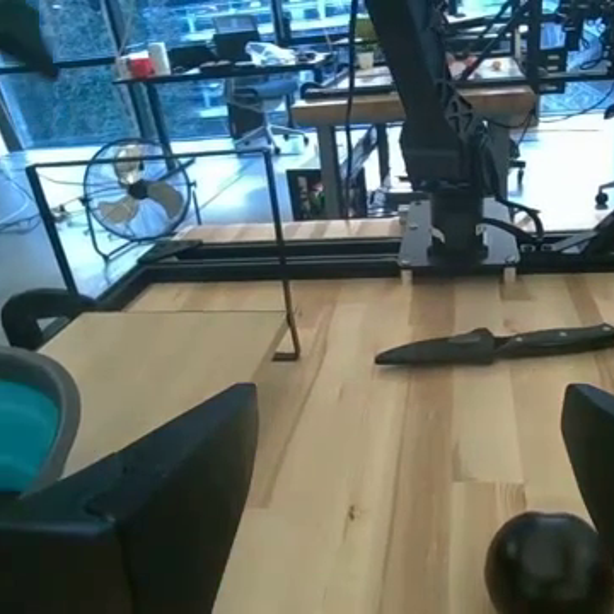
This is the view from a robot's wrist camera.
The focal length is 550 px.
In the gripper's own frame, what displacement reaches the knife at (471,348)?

Right by 72 millimeters, then down by 127 millimeters, then forward by 320 millimeters.

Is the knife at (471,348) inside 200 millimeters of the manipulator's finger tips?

No.

